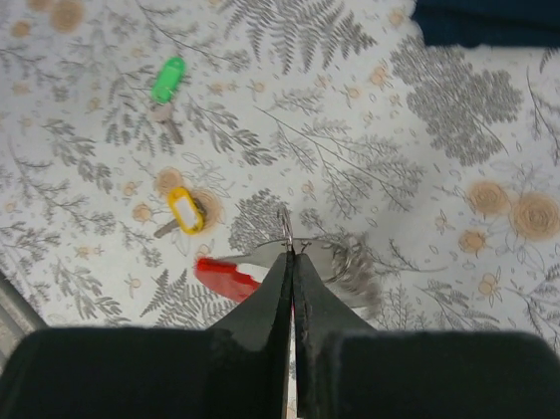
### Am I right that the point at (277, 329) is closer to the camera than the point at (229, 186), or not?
yes

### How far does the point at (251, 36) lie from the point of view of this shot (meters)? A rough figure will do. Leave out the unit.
0.38

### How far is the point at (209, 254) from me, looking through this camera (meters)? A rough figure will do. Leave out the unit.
0.36

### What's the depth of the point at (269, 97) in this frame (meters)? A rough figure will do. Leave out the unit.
0.36

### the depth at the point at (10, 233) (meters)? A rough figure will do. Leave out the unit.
0.40

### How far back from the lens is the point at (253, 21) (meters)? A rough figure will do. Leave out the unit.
0.38

